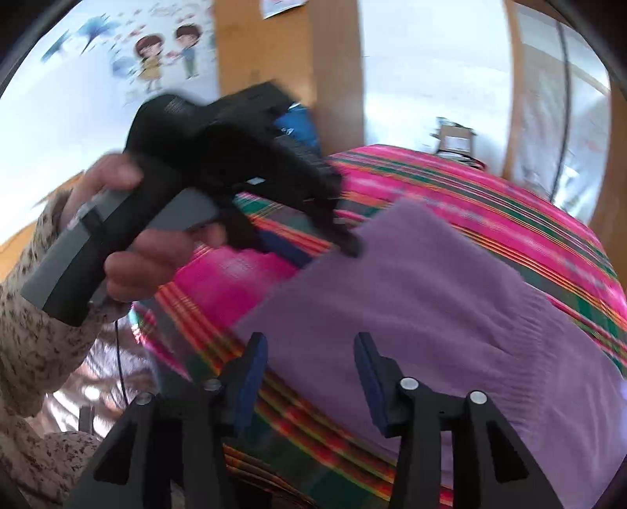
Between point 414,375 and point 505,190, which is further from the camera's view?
point 505,190

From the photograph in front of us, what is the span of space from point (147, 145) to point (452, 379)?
22.5 centimetres

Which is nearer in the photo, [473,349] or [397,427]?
[397,427]

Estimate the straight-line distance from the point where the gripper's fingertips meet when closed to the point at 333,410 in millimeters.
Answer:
48

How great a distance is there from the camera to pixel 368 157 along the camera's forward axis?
0.542m

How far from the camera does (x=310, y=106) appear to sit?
38.61 inches

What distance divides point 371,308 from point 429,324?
4.5 centimetres

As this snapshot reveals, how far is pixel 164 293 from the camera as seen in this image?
0.742 feet

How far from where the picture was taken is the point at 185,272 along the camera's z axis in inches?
9.84

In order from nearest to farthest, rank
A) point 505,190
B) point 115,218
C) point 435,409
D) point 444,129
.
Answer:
point 435,409 → point 115,218 → point 505,190 → point 444,129

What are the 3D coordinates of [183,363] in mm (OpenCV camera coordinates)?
(-105, 73, 169)

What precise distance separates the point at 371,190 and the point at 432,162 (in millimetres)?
303

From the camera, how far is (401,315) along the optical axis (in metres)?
0.163

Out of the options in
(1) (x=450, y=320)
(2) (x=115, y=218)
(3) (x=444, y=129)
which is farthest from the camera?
(3) (x=444, y=129)

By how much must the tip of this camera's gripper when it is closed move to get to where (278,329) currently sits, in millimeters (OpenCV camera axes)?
(-24, 2, 36)

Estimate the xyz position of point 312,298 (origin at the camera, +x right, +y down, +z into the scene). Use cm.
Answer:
(0.1, 1.7, 17.7)

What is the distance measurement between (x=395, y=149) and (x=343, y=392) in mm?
689

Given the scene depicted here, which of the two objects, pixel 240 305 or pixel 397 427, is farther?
pixel 240 305

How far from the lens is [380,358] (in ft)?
0.302

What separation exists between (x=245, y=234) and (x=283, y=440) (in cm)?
15.9

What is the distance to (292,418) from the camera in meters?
0.134

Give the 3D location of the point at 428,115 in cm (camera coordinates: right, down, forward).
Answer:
(70.2, -95.8, 108.9)

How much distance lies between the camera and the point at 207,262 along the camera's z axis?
0.260 meters

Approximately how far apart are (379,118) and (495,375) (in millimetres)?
1646

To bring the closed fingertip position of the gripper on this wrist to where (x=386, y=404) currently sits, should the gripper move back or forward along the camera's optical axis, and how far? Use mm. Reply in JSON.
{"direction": "back", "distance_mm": 62}

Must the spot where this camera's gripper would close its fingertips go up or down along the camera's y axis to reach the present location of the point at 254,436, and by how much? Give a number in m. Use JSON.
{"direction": "down", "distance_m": 0.067}

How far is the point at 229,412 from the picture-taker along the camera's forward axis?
0.063 m
